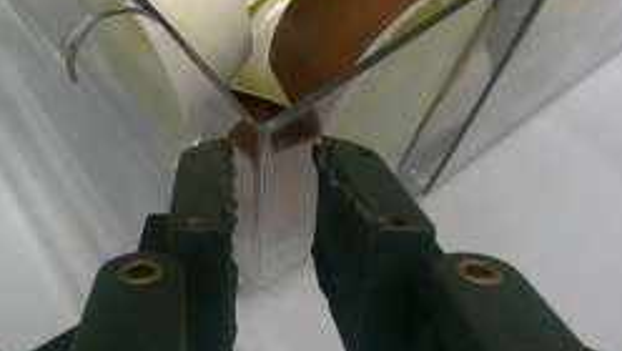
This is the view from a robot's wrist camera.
how far apart the spot at (372, 231) and the spot at (36, 116)
In centimeters, please. 17.8
Depth reading at the spot at (161, 201) (centimeters)? 19.3
Can you measure the spot at (322, 236) to the spot at (51, 264) (centimeters)? 12.5
Tell me the distance from the viewpoint to the spot at (36, 116). In centimeters, please. 20.6
